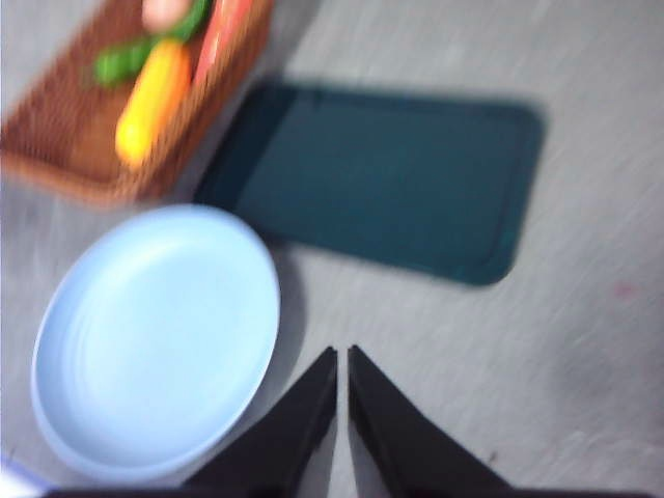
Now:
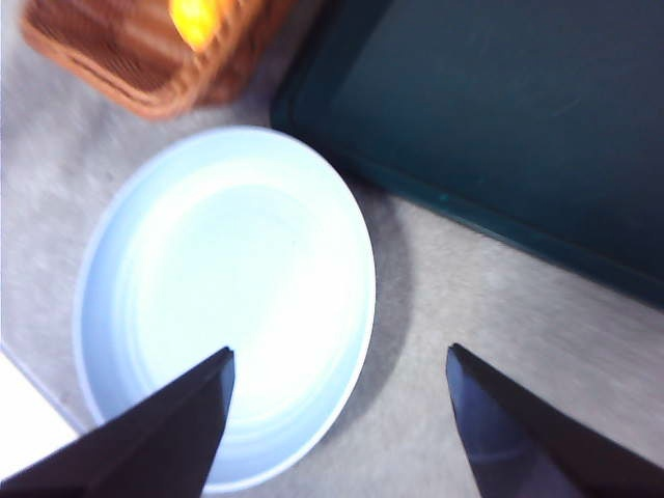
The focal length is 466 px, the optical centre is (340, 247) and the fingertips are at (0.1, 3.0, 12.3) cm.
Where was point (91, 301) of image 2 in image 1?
[47, 358]
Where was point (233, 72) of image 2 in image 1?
[164, 176]
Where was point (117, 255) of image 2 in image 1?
[71, 316]
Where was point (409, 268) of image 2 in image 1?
[302, 288]
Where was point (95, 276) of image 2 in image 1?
[50, 338]
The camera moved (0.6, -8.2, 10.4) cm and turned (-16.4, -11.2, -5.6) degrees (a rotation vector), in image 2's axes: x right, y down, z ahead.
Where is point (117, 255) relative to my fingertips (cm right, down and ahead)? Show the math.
In image 1: (71, 316)
Lens distortion: small
With the camera's turn undone = (71, 316) rotated by (16.4, 11.2, 5.6) degrees = (182, 161)
Parallax in y = 161 - 255 = -94 px
Pixels from centre = 161 - 247 = -86 px
Depth = (focal length * move down - pixels from centre * move ahead) / parallax = (466 * (-8.2) - (-86) * 10.4) / (-94) = (-3821.2 - (-894.4)) / (-94) = -2926.8 / (-94) = 31.1 cm
Right of the camera = (x - centre x) * depth / focal length = (117 - 340) * 31.1 / 466 = -14.9 cm
Down from the camera = (y - centre y) * depth / focal length = (255 - 247) * 31.1 / 466 = 0.5 cm
From the fingertips = (right, down, depth) - fingertips = (-14.9, 0.5, 31.1) - (0.1, 3.0, 12.3) = (-15.0, -2.5, 18.8) cm
If I closed now, would that point be between the fingertips? no
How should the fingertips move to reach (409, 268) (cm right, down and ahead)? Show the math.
In image 1: (302, 288)
Lens distortion: small
With the camera's turn undone = (302, 288) rotated by (16.4, 11.2, 5.6) degrees = (397, 154)
Parallax in y = 154 - 268 = -114 px
Pixels from centre = 154 - 247 = -93 px
Depth = (focal length * move down - pixels from centre * move ahead) / parallax = (466 * (-8.2) - (-93) * 10.4) / (-114) = (-3821.2 - (-967.2)) / (-114) = -2854 / (-114) = 25.0 cm
Right of the camera = (x - centre x) * depth / focal length = (409 - 340) * 25.0 / 466 = 3.7 cm
Down from the camera = (y - centre y) * depth / focal length = (268 - 247) * 25.0 / 466 = 1.1 cm
From the fingertips = (right, down, depth) - fingertips = (3.7, 1.1, 25.0) - (0.1, 3.0, 12.3) = (3.6, -1.9, 12.7) cm
If I closed now, would that point be between the fingertips? no
